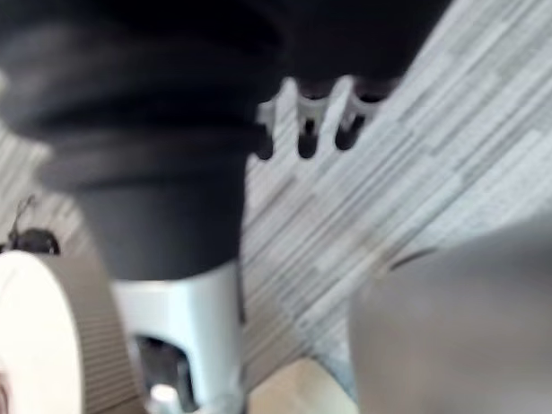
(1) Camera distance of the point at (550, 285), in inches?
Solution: 4 in.
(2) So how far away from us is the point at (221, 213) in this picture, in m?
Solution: 0.07 m.
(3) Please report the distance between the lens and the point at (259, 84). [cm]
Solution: 6 cm.
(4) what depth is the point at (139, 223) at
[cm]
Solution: 6 cm.
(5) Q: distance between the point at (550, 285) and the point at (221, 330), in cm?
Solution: 13 cm.
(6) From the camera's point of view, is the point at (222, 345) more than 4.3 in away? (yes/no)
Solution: No.
